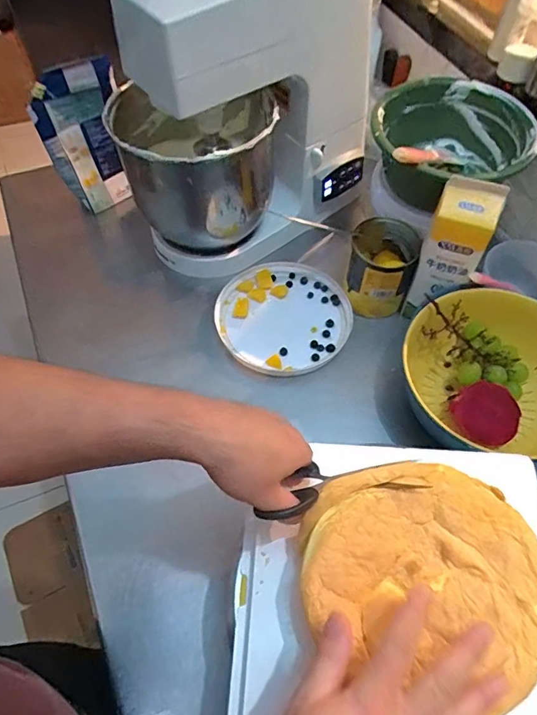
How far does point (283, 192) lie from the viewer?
2.549 ft

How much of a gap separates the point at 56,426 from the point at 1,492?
3.987ft

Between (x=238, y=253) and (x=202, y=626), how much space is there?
0.538 metres

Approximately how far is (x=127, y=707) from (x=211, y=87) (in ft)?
2.401

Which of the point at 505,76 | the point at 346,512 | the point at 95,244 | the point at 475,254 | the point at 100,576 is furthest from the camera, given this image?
the point at 95,244

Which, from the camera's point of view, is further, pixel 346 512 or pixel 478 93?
pixel 478 93

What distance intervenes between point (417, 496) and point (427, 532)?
0.094 feet

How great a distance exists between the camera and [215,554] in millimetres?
557

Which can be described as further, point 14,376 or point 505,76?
point 505,76

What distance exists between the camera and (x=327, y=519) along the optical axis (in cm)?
37.2

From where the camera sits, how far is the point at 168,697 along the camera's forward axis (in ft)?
1.596

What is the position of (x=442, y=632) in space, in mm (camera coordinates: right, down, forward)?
(126, 199, 332)

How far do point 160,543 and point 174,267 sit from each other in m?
0.434

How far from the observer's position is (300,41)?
645 mm

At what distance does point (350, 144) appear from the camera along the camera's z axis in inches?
31.16

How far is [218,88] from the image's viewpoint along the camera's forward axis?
0.663 metres

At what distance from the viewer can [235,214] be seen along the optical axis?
0.774m

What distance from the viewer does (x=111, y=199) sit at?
858 mm

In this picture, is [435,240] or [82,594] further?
[82,594]

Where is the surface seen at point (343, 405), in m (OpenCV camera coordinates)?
(0.108, 0.070, 0.682)

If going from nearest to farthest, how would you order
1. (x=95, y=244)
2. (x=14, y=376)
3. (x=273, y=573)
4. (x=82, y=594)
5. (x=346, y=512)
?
(x=14, y=376) → (x=346, y=512) → (x=273, y=573) → (x=95, y=244) → (x=82, y=594)

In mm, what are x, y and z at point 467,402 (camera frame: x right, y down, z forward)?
(257, 59, 609)

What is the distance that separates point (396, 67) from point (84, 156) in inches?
24.31
